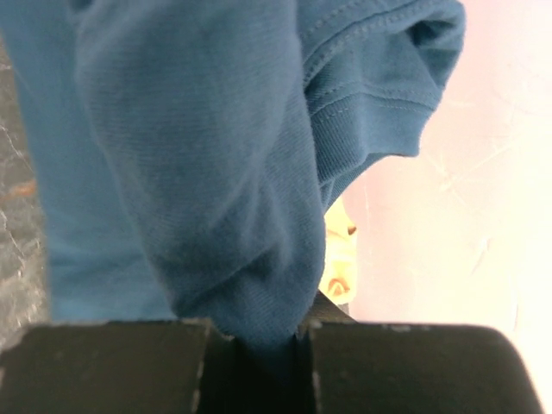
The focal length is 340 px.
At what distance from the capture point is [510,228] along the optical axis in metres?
0.300

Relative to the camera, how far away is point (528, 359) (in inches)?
12.48

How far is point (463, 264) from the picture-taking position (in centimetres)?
34.0

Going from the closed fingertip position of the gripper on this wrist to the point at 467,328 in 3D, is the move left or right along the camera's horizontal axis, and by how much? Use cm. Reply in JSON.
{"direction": "right", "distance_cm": 2.1}

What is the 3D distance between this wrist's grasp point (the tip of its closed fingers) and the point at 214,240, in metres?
0.077

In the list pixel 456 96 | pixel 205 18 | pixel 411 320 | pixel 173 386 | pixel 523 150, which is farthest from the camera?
pixel 411 320

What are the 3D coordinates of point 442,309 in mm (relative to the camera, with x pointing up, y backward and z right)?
(-112, -370, 185)

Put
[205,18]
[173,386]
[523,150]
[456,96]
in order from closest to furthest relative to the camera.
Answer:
[173,386] → [205,18] → [523,150] → [456,96]

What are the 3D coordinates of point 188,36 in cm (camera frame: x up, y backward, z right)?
(3.5, -6.8, -1.7)

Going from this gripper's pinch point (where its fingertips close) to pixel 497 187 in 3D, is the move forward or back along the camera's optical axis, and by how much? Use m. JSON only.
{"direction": "forward", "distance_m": 0.151}

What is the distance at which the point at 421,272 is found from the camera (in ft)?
1.235

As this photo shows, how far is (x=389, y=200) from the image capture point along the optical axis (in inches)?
14.99

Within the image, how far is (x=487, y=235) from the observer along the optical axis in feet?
1.035

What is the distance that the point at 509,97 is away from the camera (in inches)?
10.87

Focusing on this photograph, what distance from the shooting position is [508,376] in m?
0.030

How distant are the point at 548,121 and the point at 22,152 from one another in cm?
37.0

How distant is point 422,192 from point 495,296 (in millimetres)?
122

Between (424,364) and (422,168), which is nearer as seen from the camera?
(424,364)

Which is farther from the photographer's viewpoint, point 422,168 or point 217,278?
point 422,168

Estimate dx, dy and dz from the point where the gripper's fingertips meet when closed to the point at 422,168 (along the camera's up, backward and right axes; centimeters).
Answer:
(6.1, -19.6, 15.4)

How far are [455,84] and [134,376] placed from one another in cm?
34.9

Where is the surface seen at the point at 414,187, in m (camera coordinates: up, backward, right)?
(0.022, -0.356, 0.149)

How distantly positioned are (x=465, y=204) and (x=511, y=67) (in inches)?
4.84

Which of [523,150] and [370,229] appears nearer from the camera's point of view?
[523,150]

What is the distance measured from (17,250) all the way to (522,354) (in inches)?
16.69

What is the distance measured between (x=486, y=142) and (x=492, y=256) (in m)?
0.108

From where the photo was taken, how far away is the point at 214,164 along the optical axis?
70 millimetres
